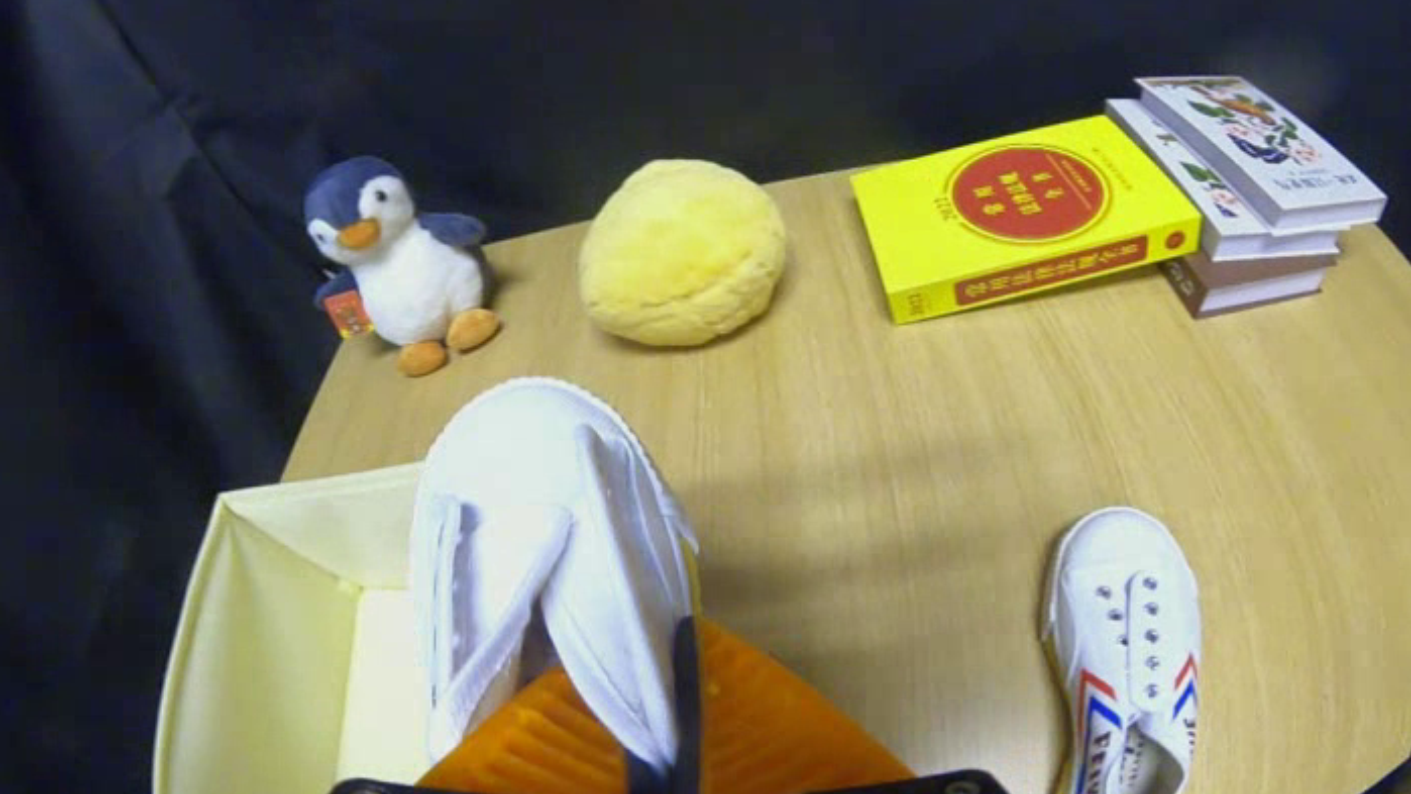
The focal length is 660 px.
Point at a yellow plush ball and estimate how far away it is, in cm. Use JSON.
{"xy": [683, 251], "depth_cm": 45.4}
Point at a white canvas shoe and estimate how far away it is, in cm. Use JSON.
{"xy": [550, 570], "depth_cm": 12.5}
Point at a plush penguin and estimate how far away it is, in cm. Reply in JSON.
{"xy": [398, 263], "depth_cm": 54.0}
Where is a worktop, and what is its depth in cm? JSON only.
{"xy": [963, 449], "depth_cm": 39.1}
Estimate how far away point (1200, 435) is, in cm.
33.2
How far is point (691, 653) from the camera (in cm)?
11.7
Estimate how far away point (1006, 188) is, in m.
0.47
